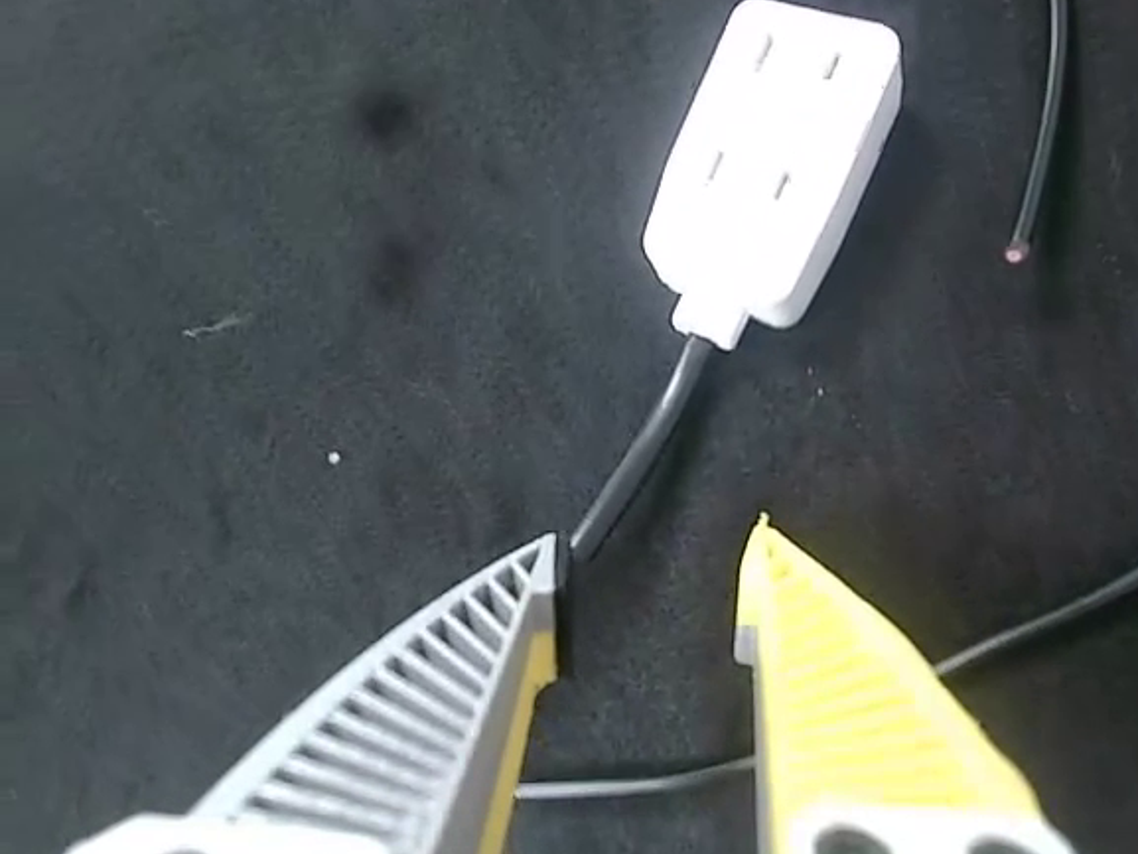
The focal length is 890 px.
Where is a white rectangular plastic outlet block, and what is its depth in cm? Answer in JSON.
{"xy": [778, 160], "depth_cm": 15.0}
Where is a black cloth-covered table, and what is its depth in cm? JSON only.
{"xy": [237, 357], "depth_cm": 19.8}
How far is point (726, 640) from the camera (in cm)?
15.3
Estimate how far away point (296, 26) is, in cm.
21.6
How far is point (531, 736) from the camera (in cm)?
15.9
